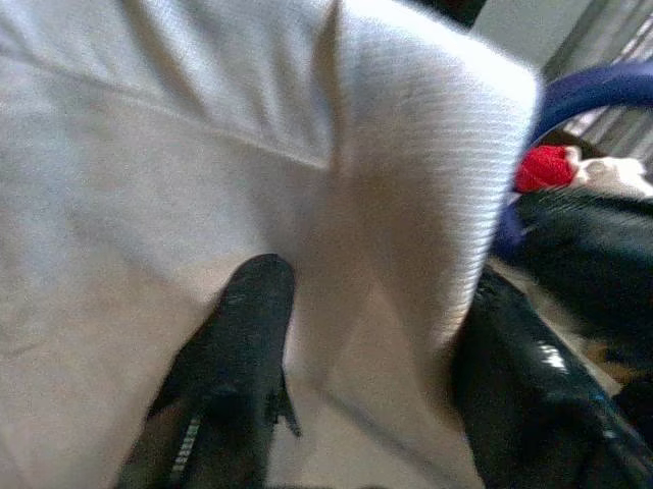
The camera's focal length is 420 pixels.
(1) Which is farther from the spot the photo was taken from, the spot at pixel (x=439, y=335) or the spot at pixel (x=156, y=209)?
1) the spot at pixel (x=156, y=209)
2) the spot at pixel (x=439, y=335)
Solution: 1) the spot at pixel (x=156, y=209)
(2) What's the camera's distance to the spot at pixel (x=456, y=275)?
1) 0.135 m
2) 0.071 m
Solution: 2) 0.071 m
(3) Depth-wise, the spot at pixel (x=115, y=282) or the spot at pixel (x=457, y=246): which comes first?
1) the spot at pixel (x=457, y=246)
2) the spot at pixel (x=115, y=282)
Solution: 1) the spot at pixel (x=457, y=246)
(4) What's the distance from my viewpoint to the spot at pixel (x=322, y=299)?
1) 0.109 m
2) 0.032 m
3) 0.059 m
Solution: 1) 0.109 m
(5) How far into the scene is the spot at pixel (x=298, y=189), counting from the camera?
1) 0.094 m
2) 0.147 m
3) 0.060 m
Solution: 1) 0.094 m
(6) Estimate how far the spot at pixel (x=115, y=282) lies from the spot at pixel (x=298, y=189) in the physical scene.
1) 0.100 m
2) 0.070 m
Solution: 2) 0.070 m
